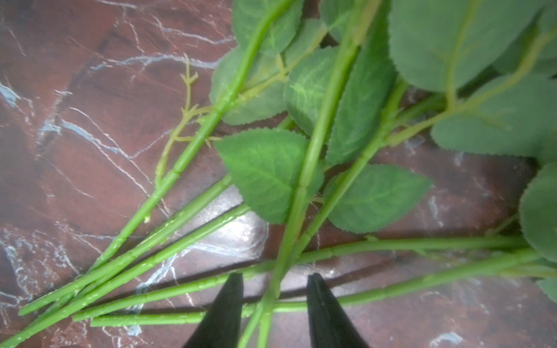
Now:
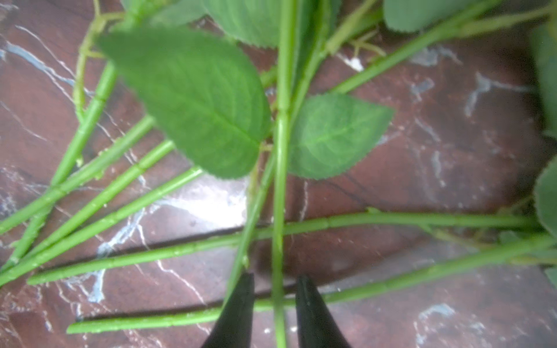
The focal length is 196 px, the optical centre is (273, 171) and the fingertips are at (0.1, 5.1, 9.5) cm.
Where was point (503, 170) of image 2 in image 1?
[495, 211]
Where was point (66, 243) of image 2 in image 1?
[111, 285]
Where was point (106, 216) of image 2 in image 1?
[145, 260]
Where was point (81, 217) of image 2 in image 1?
[124, 263]
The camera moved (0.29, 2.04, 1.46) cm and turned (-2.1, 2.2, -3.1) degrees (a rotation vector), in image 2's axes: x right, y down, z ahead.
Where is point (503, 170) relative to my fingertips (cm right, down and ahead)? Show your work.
Same point in image 1: (495, 211)
Lens distortion: small, but non-square pixels can throw off triangulation
Estimated depth ≈ 8.6 cm
Right of the camera = (x - centre x) · depth / focal length = (503 - 273) · 8.6 / 196 = 10.1 cm
Down from the camera = (y - centre y) · depth / focal length = (170 - 171) · 8.6 / 196 = 0.0 cm
Offset = (right, down, depth) - fingertips = (10.1, 0.0, 8.6) - (0.1, 5.1, 9.5) = (10.0, -5.1, -0.9) cm
Between the fingers? no
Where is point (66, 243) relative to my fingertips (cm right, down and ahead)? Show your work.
Same point in image 1: (111, 285)
Lens distortion: small
With the camera's turn undone = (111, 285) rotated by (2.1, -2.2, 3.1) degrees = (95, 270)
Disparity in x = 95 - 66 = 29 px
Pixels from centre = 95 - 273 = -178 px
Depth = (focal length · move right - pixels from centre · move ahead) / disparity = (196 · 0.29 - (-178) · 1.46) / 29 = (56.84 - (-259.88)) / 29 = 316.72 / 29 = 10.9 cm
Right of the camera ≈ -11.6 cm
Down from the camera ≈ 3.8 cm
Offset = (right, down, depth) - fingertips = (-11.6, 3.8, 10.9) - (0.1, 5.1, 9.5) = (-11.7, -1.3, 1.4) cm
Between the fingers? no
